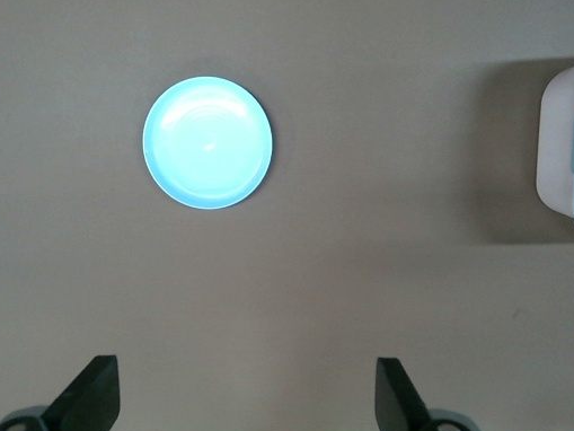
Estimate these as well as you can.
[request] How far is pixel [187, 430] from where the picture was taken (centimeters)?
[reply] 71.8 cm.
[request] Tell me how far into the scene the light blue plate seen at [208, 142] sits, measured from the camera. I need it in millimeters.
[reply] Depth: 624 mm.
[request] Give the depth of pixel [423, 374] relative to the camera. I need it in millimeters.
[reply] Roughly 687 mm.
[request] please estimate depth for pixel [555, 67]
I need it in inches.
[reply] Approximately 23.5 in.
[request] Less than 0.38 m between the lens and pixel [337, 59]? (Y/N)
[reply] N.
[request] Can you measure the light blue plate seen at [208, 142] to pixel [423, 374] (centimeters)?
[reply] About 48.5 cm, straight-line.
